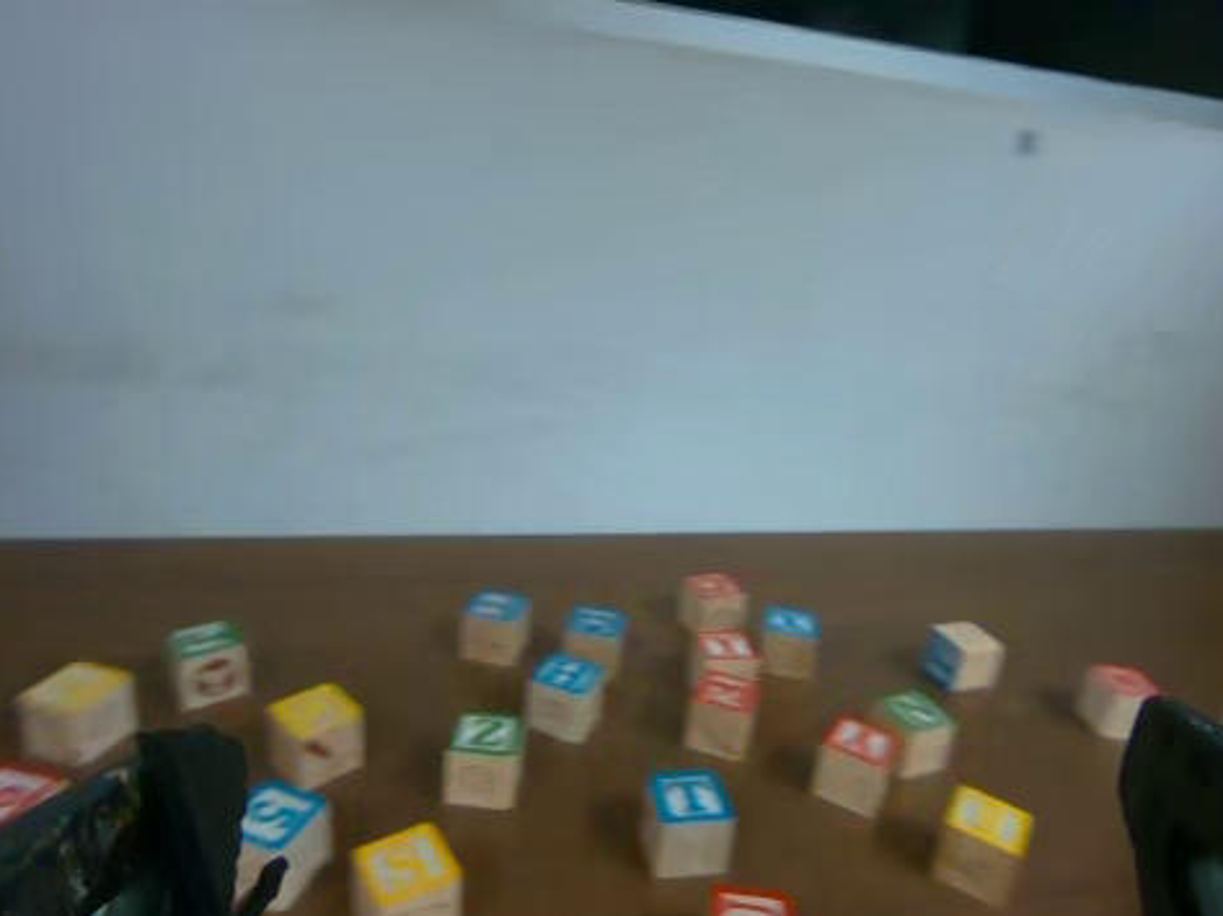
**Sweeping the gripper from the image's right edge toward its left edge, which object does it meet first, the wooden cube at 986,826 or the block at 314,720?
1) the wooden cube 2) the block**
1

**To grab the wooden cube at 986,826 from the side while staying clear of the block at 314,720, approach from its left or right side, camera's view?
1) right 2) left**
1

